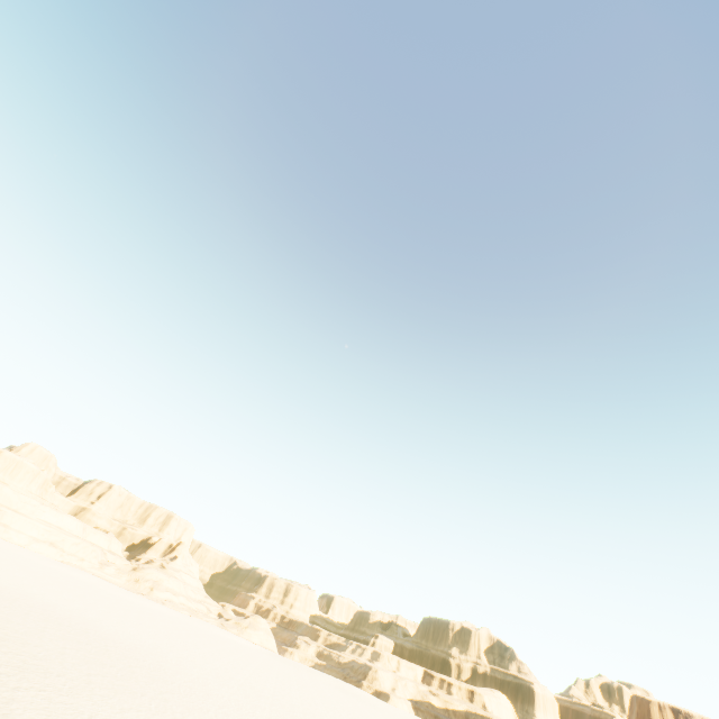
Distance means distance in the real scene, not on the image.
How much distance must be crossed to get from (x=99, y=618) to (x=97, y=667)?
1800 centimetres

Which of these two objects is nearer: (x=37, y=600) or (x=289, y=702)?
(x=37, y=600)

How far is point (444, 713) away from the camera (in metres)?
70.1

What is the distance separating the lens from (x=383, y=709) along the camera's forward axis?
5797cm

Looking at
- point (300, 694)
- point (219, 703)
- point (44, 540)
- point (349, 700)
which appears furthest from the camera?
point (44, 540)

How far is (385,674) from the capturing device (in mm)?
73562

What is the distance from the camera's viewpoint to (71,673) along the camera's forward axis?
14.4m

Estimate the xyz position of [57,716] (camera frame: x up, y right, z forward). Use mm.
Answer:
(-10395, -8790, 10477)

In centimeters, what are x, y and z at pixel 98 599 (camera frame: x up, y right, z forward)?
(-2842, -3095, 4259)

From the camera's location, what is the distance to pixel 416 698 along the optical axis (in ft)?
234

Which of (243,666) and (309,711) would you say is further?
(243,666)

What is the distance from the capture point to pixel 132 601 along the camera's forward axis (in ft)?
194

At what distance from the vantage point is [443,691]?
76.1 metres

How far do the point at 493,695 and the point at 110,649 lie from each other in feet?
294

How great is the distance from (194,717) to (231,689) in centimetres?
1164

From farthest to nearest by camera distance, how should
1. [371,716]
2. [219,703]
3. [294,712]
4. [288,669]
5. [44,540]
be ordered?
1. [44,540]
2. [288,669]
3. [371,716]
4. [294,712]
5. [219,703]

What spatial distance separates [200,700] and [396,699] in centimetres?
6829

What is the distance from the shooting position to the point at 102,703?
502 inches

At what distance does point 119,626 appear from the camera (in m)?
30.3

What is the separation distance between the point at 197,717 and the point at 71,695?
6.04 meters

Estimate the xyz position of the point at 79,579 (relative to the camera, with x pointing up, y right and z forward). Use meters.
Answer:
(-35.22, -44.95, 57.66)

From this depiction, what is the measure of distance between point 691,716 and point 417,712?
144ft

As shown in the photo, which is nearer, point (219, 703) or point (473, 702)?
point (219, 703)
